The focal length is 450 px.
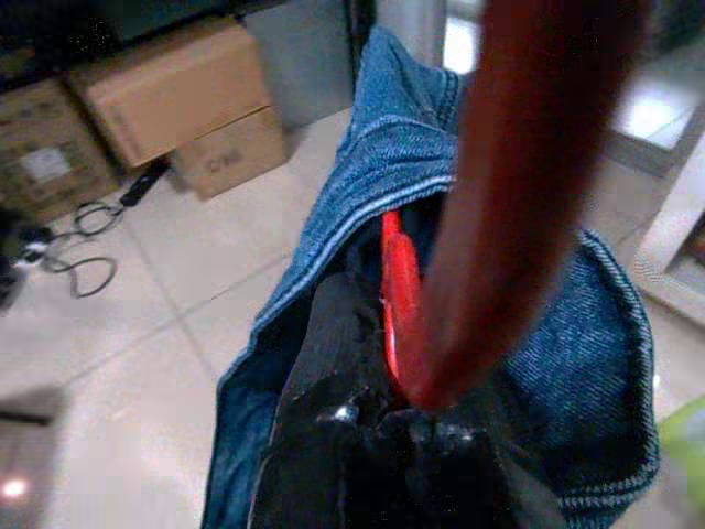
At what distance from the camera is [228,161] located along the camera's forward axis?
1241mm

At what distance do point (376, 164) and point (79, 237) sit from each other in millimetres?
1386

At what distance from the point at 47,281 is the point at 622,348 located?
53.89 inches

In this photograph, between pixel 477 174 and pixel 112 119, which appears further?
pixel 112 119

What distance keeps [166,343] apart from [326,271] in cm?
97.2

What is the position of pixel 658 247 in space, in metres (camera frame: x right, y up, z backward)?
(0.579, 0.024, -0.835)

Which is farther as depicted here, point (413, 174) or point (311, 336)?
point (413, 174)

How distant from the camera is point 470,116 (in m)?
0.06

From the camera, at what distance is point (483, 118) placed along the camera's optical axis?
0.06m

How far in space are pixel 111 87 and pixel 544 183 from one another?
1163mm

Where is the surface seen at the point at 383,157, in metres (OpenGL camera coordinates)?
(0.008, 0.026, -0.111)

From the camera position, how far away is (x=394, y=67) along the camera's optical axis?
171mm

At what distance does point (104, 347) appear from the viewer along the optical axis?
98.4 cm

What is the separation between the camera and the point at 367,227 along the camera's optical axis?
103 mm

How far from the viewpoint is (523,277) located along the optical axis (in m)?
0.06

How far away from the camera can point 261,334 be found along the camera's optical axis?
117mm

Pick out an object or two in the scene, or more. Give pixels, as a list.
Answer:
- red hanger [399,299]

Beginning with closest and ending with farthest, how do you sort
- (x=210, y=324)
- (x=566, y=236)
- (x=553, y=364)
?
(x=566, y=236)
(x=553, y=364)
(x=210, y=324)
